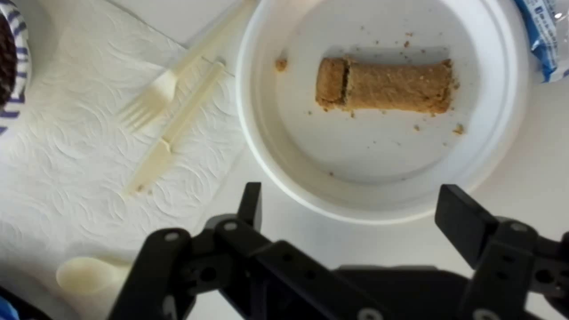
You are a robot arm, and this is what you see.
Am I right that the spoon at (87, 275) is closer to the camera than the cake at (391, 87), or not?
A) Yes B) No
B
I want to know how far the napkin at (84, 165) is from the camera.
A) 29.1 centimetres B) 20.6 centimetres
A
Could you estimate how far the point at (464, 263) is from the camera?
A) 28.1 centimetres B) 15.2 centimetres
A
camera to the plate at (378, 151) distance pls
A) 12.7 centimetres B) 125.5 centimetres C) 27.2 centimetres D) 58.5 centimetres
C
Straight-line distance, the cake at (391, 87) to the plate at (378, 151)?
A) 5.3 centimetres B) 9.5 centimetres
A
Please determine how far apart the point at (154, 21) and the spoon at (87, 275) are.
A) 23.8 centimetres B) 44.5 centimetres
A
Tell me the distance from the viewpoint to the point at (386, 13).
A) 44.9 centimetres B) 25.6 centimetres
B
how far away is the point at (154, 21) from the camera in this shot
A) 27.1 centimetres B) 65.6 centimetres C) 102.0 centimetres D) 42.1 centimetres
A
